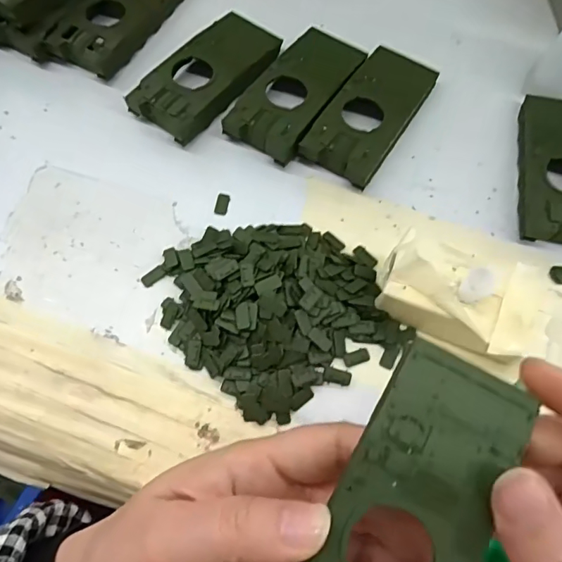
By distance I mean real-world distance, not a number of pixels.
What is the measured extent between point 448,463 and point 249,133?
0.215 meters

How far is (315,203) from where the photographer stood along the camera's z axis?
29.4cm

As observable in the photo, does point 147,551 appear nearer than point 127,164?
Yes

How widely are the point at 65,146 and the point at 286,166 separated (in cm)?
14.2

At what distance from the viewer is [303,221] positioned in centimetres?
28.9

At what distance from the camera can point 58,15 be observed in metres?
0.324

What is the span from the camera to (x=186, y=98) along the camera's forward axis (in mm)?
297

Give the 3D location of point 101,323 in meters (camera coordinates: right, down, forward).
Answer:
(-0.097, 0.023, 0.265)

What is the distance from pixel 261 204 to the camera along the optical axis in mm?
293

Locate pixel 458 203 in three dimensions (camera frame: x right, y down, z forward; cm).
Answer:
(10.8, -4.7, 29.6)

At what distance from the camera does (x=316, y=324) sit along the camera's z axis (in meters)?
0.256

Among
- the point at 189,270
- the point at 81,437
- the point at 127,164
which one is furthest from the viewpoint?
the point at 127,164

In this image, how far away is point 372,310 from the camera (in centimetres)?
25.9

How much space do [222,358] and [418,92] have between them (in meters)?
0.206

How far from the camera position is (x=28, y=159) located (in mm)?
304

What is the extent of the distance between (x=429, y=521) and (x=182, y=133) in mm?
243

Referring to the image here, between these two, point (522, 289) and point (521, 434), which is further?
point (522, 289)

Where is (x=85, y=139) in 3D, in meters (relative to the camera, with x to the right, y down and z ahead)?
(-0.125, -0.090, 0.311)

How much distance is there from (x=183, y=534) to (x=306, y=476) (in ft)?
0.155

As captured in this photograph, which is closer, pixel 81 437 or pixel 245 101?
pixel 81 437

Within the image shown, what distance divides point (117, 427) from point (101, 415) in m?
0.010

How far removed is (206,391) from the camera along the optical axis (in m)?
0.251

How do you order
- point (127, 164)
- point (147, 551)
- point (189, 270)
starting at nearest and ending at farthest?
1. point (147, 551)
2. point (189, 270)
3. point (127, 164)
